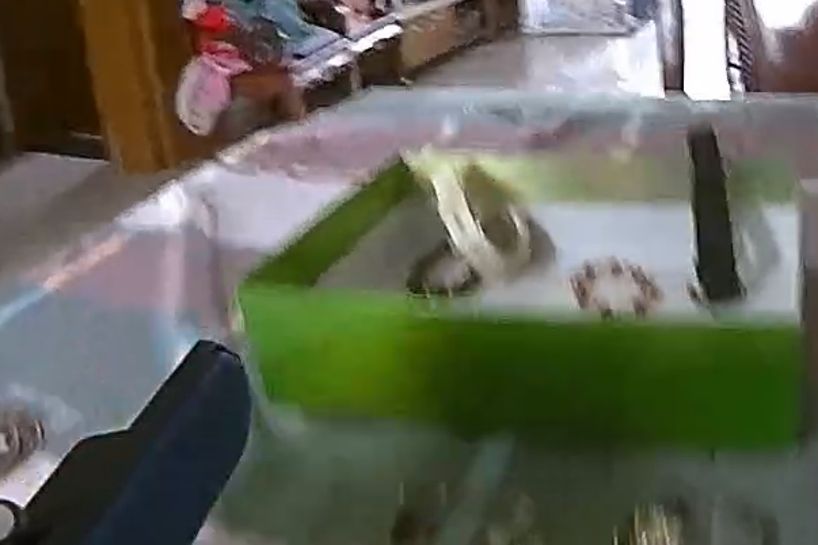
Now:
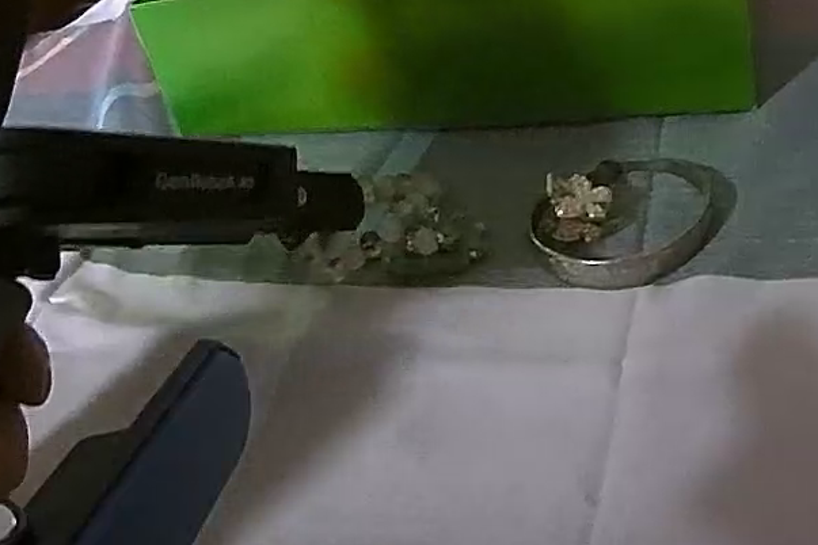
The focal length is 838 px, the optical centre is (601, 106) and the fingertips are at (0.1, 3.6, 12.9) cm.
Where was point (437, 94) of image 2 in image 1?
[516, 408]
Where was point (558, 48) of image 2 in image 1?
[629, 393]
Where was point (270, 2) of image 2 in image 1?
[371, 311]
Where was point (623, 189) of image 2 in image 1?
[690, 523]
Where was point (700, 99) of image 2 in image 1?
[750, 438]
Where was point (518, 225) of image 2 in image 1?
out of view
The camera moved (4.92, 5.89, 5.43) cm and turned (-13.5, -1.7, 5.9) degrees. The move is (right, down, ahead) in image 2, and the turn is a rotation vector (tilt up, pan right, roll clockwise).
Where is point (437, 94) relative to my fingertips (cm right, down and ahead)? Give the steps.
In image 1: (516, 408)
Lens distortion: small
With the camera's turn undone = (516, 408) rotated by (13.5, 1.7, -5.9) degrees = (565, 204)
Disparity in x = 565 - 437 = 128 px
Pixels from centre = 565 - 601 = -36 px
Depth = (focal length * move right - pixels from centre * move ahead) / disparity = (838 * 4.92 - (-36) * 5.43) / 128 = (4122.96 - (-195.48)) / 128 = 4318.44 / 128 = 33.7 cm
Right of the camera = (x - centre x) * depth / focal length = (437 - 601) * 33.7 / 838 = -6.6 cm
Down from the camera = (y - centre y) * depth / focal length = (94 - 106) * 33.7 / 838 = -0.5 cm
Offset = (right, down, depth) - fingertips = (-6.6, -0.5, 33.7) - (0.1, 3.6, 12.9) = (-6.7, -4.1, 20.8) cm
Between the fingers? no
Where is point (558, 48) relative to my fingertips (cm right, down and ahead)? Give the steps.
In image 1: (629, 393)
Lens distortion: too large to triangulate
Depth by eye ≈ 30.7 cm
Right of the camera = (x - centre x) * depth / focal length = (558 - 601) * 30.7 / 838 = -1.6 cm
Down from the camera = (y - centre y) * depth / focal length = (48 - 106) * 30.7 / 838 = -2.1 cm
Offset = (right, down, depth) - fingertips = (-1.6, -2.1, 30.7) - (0.1, 3.6, 12.9) = (-1.7, -5.7, 17.8) cm
Between the fingers? no
